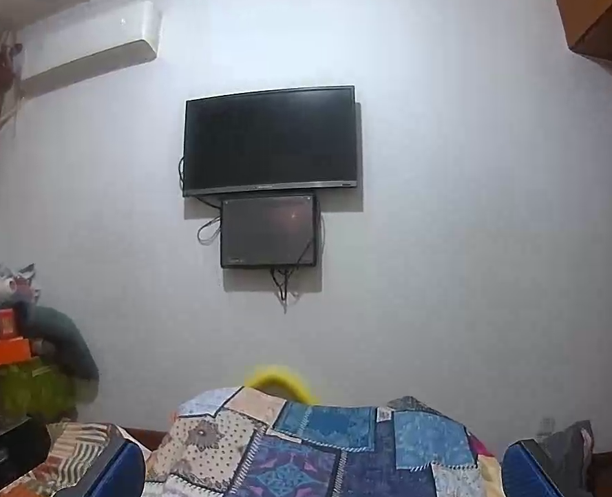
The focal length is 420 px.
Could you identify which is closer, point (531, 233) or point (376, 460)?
point (376, 460)

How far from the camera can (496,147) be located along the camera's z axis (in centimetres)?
166.0

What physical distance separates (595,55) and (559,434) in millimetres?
1812

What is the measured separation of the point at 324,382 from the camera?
1.704 metres

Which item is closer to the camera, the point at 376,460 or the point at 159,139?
the point at 376,460

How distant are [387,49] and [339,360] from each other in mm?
1384

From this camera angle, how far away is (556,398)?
1.571 m

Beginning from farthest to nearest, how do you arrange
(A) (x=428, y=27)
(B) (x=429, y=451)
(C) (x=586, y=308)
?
(A) (x=428, y=27) → (C) (x=586, y=308) → (B) (x=429, y=451)

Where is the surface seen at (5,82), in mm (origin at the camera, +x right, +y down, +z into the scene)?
(-1791, -1101, 1964)

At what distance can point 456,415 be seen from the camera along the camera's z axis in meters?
1.629

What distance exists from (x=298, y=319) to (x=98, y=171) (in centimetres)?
121.3

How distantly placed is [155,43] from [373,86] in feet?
3.536

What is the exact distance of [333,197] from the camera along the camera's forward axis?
5.697 ft

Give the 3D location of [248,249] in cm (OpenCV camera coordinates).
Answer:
(-23.0, 0.2, 169.2)

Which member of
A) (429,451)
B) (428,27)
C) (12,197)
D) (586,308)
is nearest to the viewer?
(429,451)

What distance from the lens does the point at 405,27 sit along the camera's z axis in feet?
5.716

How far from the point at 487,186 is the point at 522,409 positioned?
973 millimetres

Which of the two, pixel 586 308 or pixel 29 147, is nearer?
pixel 586 308

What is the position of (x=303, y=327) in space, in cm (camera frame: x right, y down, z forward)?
(-0.9, 32.2, 172.6)

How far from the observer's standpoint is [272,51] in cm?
181.4

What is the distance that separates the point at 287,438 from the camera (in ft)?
2.957

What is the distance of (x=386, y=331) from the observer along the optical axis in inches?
66.25

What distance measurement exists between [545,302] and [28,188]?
102.59 inches
